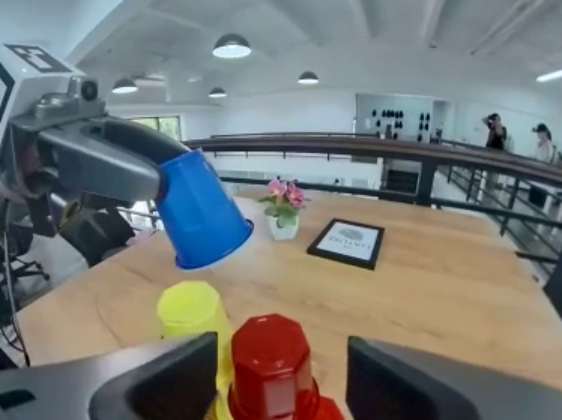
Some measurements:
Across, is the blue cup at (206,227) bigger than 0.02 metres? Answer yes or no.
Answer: Yes.
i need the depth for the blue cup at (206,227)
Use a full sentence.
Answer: The z-distance from the camera to the blue cup at (206,227) is 150 millimetres.
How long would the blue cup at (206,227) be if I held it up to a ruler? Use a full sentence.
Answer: A ruler laid along the blue cup at (206,227) would read about 75 millimetres.
